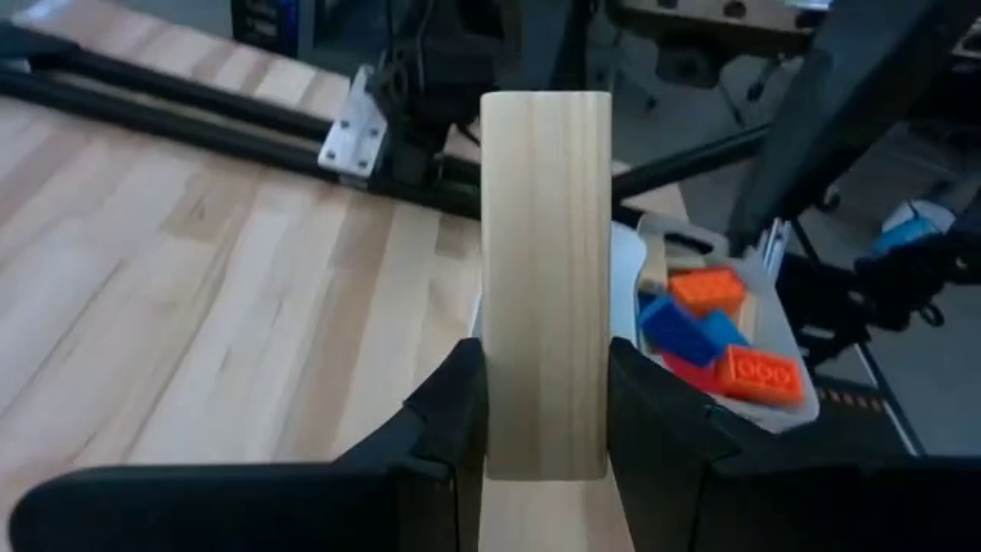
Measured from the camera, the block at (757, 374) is 391 millimetres away.
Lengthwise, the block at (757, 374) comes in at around 71 millimetres.
